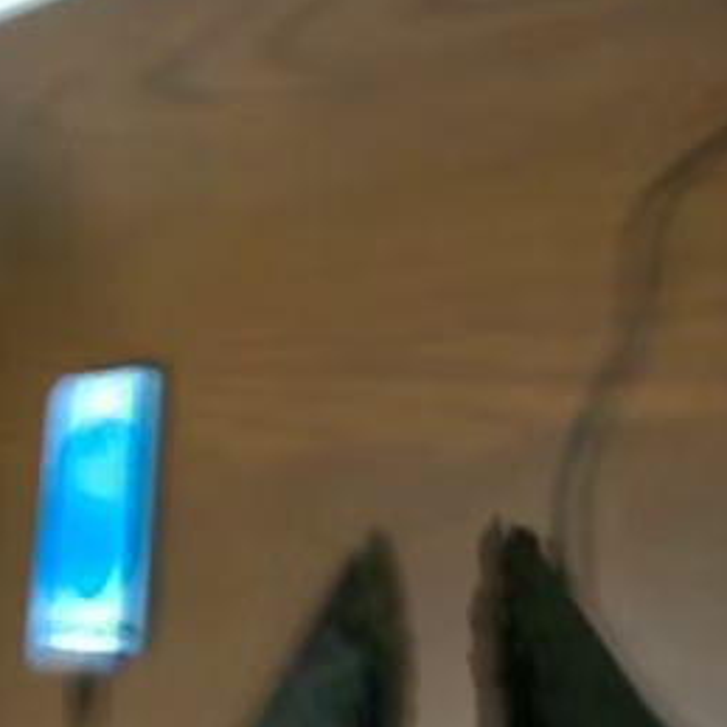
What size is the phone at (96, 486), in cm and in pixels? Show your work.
Real span ~ 16.9 cm
Endpoints: (82, 672), (105, 370)
Apparent span = sqrt((105 - 82)**2 + (672 - 370)**2) = 303 px
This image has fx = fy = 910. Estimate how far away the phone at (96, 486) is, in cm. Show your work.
Distance = focal length * real span / apparent span = 910 * 16.9 / 303 = 50.8 cm
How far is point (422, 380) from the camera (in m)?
0.452
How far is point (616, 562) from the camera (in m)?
0.387
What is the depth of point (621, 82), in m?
0.444
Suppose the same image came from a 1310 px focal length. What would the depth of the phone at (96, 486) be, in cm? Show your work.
Distance = focal length * real span / apparent span = 1310 * 16.9 / 303 = 73.1 cm
